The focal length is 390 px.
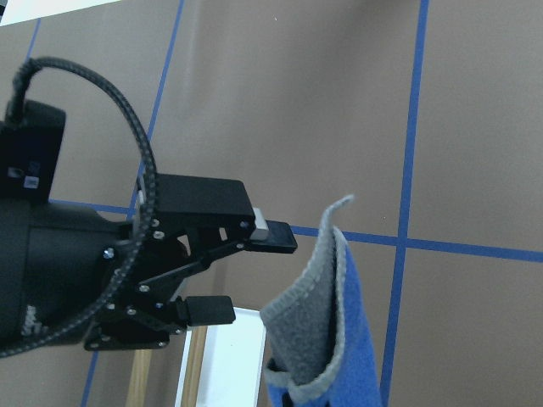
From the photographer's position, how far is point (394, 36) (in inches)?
20.19

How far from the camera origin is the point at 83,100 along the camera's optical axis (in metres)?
0.757

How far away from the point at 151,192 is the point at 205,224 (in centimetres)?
3.2

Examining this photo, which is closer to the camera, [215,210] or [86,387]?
[215,210]

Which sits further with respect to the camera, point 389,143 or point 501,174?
point 389,143

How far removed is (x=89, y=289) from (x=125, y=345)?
54mm

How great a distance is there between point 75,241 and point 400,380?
0.351 meters

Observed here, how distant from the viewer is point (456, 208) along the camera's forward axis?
0.425 m

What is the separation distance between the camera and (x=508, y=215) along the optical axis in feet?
1.317

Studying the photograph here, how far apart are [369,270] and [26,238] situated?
352mm

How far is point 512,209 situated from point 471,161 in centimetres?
6.6

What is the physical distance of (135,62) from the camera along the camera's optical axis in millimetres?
722

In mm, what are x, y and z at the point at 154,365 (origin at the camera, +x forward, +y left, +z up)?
(532, 160, -221)

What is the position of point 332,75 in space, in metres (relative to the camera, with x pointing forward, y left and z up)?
(0.537, -0.082, 0.173)

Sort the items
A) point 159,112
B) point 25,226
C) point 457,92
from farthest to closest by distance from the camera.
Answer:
point 159,112 → point 457,92 → point 25,226

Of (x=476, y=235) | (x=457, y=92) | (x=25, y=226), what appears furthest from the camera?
(x=457, y=92)

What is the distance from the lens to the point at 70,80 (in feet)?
2.610

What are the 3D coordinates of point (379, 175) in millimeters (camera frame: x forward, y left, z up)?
(471, -129, 33)

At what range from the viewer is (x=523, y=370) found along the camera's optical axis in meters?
0.361

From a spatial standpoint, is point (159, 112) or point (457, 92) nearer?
point (457, 92)

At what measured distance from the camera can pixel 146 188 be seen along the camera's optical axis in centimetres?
18.8

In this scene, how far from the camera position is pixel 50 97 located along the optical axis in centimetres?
81.0

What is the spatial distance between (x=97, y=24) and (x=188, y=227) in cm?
78.4
